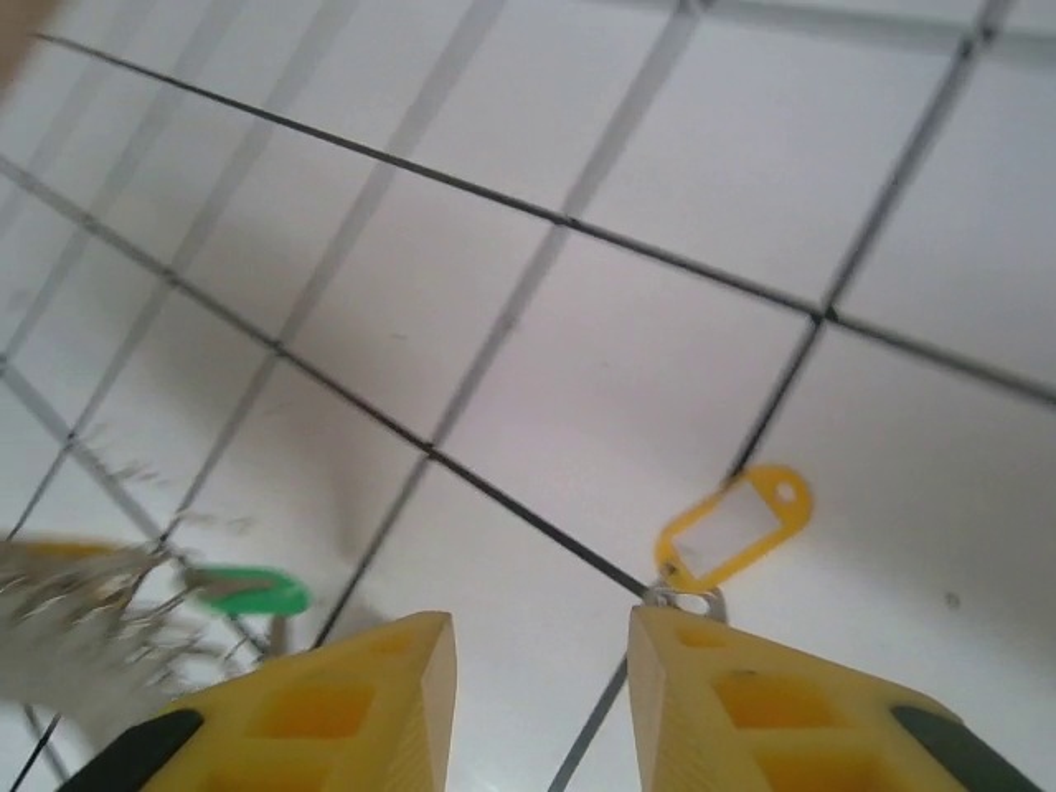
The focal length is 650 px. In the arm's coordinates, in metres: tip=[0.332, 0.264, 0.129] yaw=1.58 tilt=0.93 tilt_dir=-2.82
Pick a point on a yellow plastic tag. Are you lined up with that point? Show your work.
Yellow plastic tag: at (761, 510)
Going straight down, the gripper lands at: (689, 660)
Gap right in the picture ~ 0.026 m
Gap up in the picture ~ 0.040 m
Picture right, in the arm's axes = (cos(yaw), sin(yaw)) = (cos(1.58), sin(1.58)) = (-0.009, 1.000)
Picture up, in the arm's axes = (-sin(yaw), cos(yaw)) = (-1.000, -0.009)
Move = gap right * picture right + gap up * picture up = 0.026 * (-0.009, 1.000) + 0.040 * (-1.000, -0.009) = (-0.040, 0.026) m
Target = tip + move = (0.332, 0.264) + (-0.040, 0.026) = (0.292, 0.290) m
Length of the move = sqrt((-0.040)**2 + 0.026**2) = 0.048 m
Lined up (within 0.02 m)? 0.048 >= 0.02, so no
